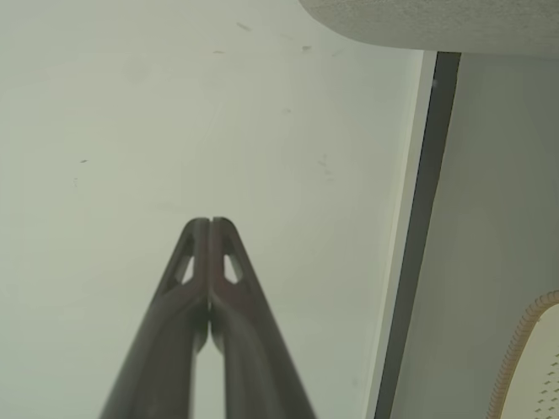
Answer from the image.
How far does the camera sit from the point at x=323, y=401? The point at x=323, y=401 sits about 0.928 m away.
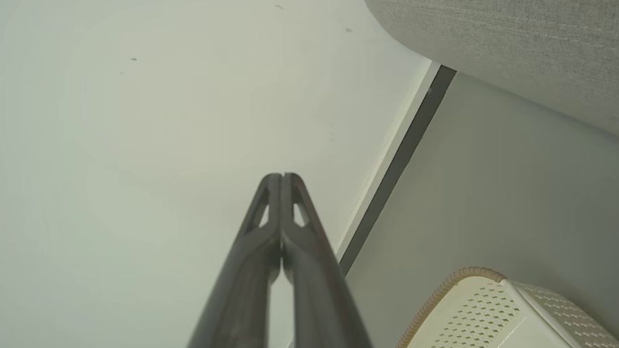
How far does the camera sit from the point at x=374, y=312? The point at x=374, y=312 sits about 0.800 m away.
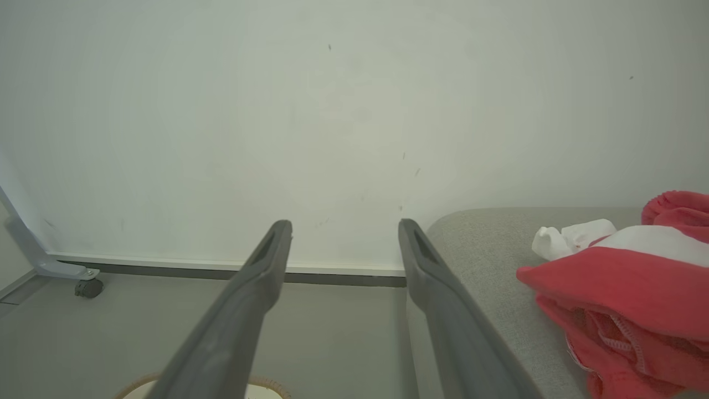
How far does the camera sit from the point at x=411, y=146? The point at x=411, y=146 sits about 0.567 m away.
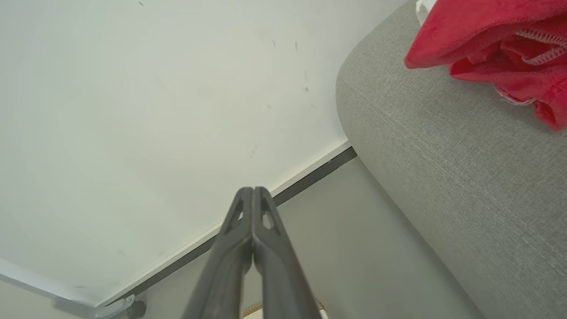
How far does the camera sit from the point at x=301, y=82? The point at x=301, y=82 sits about 0.617 m away.
